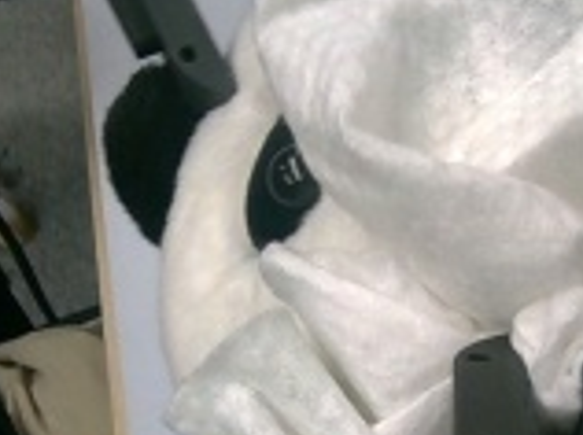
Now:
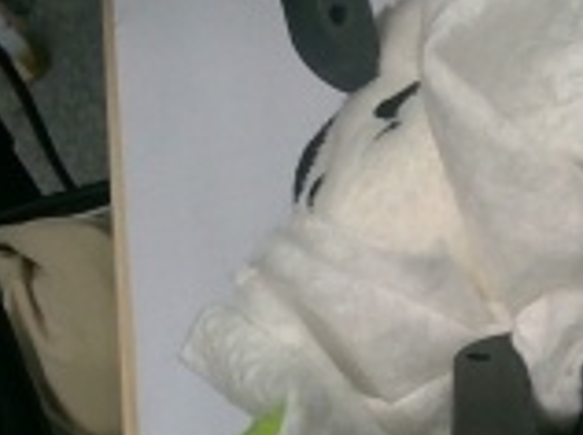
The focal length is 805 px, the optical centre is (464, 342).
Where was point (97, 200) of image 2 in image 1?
[90, 318]
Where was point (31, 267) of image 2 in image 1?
[30, 373]
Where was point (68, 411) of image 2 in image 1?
out of view
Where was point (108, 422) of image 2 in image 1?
out of view
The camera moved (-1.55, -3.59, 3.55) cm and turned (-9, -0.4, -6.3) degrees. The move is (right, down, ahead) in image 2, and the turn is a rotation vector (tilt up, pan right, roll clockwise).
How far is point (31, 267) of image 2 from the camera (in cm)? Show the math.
Same point in image 1: (30, 373)
Lens distortion: small
Corrected for the turn = (30, 373) rotated by (9, 0.4, 6.3) degrees = (39, 198)
Shift in y = 198 − 267 = -69 px
Pixels from centre = 198 − 342 = -144 px
Depth = (focal length × move down − pixels from centre × move ahead) ÷ shift = (805 × (-3.59) − (-144) × 3.55) ÷ (-69) = (-2889.95 − (-511.2)) ÷ (-69) = -2378.75 ÷ (-69) = 34.5 cm
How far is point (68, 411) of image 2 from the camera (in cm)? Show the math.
Same point in image 1: out of view, so can't triangulate
Depth by eye ≈ 32.7 cm
